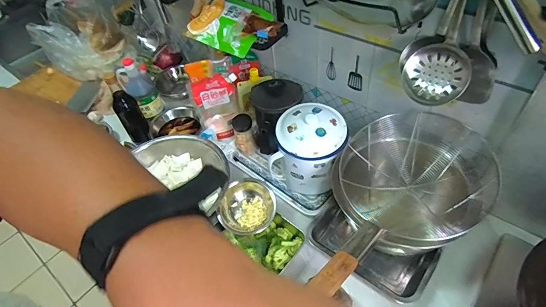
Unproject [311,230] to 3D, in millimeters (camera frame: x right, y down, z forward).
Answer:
(86, 171, 746)

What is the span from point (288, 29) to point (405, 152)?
42.3 cm

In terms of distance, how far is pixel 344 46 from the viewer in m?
0.775

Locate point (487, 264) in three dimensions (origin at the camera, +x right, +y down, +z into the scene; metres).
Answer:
(0.446, 0.231, 0.698)

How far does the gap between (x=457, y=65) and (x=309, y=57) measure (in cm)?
37.7

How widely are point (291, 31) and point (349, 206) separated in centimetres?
47.0

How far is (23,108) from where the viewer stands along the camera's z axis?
9.17 inches

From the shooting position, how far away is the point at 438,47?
0.624 meters

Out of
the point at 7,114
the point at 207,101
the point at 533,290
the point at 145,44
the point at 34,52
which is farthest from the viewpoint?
the point at 34,52

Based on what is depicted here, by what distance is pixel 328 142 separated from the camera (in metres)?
0.745

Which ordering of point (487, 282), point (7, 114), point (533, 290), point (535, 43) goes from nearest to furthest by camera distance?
point (7, 114) → point (535, 43) → point (533, 290) → point (487, 282)

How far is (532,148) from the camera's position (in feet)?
2.082

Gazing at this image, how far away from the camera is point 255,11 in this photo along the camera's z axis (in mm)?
870

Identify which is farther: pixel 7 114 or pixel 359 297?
pixel 359 297

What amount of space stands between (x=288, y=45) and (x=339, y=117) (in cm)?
27.1

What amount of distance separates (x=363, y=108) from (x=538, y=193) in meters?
0.402

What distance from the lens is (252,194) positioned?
0.802m

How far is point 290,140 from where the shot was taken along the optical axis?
0.763 metres

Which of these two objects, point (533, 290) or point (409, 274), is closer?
point (533, 290)

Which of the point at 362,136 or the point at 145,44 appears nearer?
the point at 362,136

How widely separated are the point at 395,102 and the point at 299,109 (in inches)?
8.87

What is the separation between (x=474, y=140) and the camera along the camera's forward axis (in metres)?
0.697

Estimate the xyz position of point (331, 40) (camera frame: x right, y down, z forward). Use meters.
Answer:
(0.136, -0.265, 0.787)
